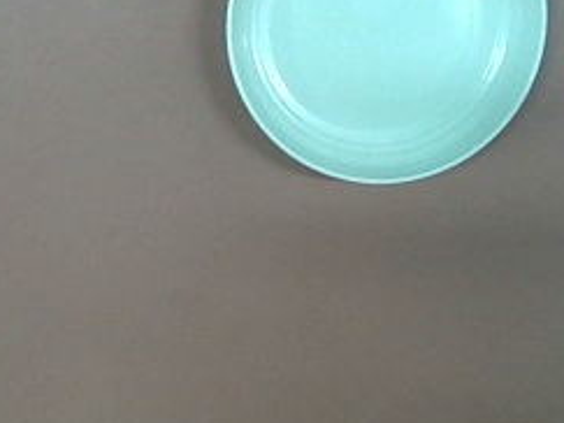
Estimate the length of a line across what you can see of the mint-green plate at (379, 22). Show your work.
True size ≈ 19.7 cm
Edge pixels: (228, 22), (546, 22)
Size in pixels = 546 - 228 = 318 px
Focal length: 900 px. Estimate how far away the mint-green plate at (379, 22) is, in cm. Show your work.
Depth = focal length × true size / size in pixels = 900 × 19.7 / 318 = 55.8 cm
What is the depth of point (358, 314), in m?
0.624
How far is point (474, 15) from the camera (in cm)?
57.2
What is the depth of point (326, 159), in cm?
58.4
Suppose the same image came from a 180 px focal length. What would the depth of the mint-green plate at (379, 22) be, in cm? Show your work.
Depth = focal length × true size / size in pixels = 180 × 19.7 / 318 = 11.2 cm
